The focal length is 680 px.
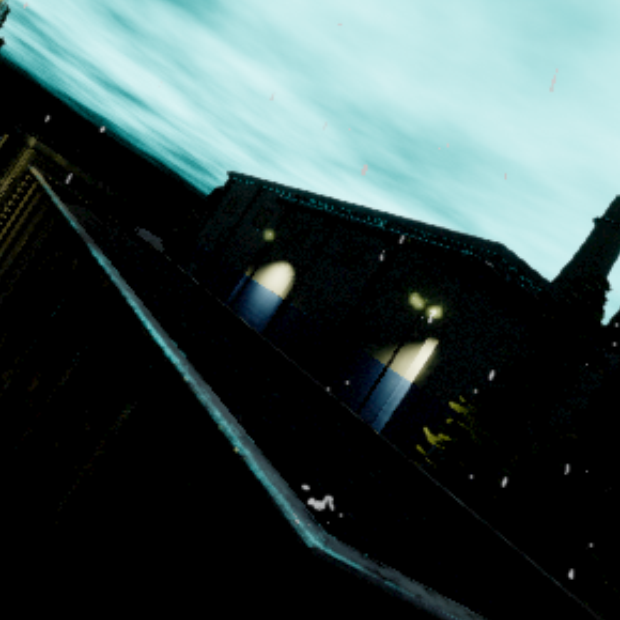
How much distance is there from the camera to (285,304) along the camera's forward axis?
6513 cm

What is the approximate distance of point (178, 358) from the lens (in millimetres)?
3370

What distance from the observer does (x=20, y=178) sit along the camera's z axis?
45.6 ft

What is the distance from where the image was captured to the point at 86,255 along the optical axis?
5824 mm

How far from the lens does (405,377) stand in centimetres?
4857

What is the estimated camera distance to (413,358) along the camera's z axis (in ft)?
163
